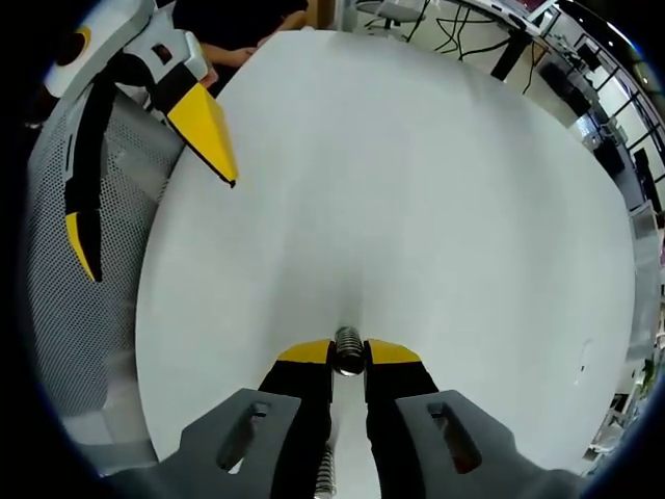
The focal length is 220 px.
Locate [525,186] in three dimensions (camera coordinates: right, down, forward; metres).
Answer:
(0.214, -0.068, 0.184)

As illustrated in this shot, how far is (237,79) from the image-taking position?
0.654ft

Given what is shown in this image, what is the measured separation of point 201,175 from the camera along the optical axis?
16.5 cm

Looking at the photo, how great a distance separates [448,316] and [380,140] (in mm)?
159

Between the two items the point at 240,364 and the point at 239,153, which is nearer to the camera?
the point at 240,364

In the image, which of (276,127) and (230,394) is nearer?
(230,394)

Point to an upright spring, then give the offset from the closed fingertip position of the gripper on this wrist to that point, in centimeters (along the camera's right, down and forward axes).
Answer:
[349, 351], offset (0.0, -1.0, -2.8)

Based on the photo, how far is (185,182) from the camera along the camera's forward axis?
16.3 cm

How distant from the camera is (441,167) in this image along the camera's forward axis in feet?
0.586

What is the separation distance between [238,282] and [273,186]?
7.9 centimetres

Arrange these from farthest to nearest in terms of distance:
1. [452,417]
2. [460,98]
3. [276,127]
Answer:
[460,98], [276,127], [452,417]

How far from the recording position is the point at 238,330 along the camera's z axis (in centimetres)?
13.8

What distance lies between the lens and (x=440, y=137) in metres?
0.188

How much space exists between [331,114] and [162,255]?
0.667ft

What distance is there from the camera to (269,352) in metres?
0.136

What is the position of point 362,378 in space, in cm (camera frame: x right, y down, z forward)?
(1.5, 9.5, 13.5)

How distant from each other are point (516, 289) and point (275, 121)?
0.920ft

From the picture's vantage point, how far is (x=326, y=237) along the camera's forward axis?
158 mm
